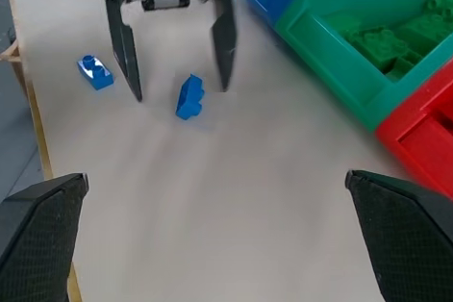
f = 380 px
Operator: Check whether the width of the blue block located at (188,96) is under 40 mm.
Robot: Yes.
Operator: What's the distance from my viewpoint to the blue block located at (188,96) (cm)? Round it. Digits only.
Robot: 26
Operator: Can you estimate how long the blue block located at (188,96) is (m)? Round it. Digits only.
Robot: 0.03
